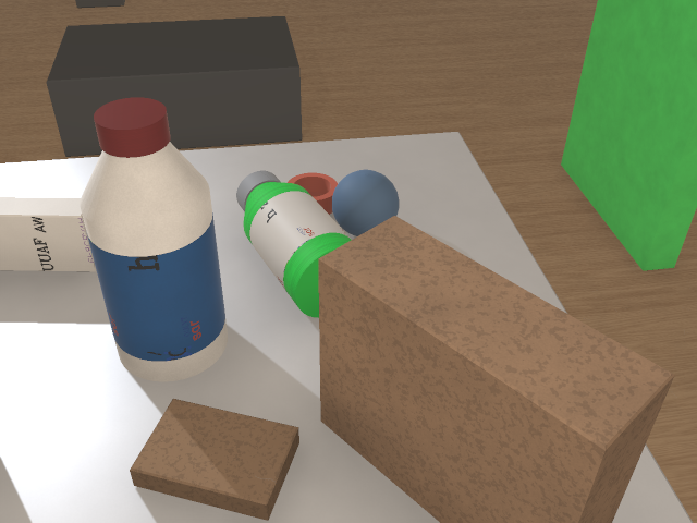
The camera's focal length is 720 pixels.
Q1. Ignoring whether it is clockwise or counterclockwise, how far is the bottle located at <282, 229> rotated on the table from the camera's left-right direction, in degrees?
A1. 61 deg

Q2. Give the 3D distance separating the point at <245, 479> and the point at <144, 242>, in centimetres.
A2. 11.1 cm

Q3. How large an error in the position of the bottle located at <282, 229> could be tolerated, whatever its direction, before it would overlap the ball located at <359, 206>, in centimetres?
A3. 1.1 cm

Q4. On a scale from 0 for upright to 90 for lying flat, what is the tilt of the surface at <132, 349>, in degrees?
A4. 0 deg

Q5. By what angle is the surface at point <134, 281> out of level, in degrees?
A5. 90 deg

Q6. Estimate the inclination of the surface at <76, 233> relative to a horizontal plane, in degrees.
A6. 90 deg

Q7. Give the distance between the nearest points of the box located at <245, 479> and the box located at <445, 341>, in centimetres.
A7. 1.6 cm

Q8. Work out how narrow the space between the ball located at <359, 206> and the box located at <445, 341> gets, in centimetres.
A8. 10.6 cm

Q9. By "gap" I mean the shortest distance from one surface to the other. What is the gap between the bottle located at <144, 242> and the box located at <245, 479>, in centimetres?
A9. 2.2 cm

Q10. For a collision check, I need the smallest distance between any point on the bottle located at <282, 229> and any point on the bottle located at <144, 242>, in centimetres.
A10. 3.4 cm

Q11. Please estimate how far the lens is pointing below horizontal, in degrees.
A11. 38 deg

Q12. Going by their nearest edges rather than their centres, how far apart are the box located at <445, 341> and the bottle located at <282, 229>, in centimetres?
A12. 5.2 cm

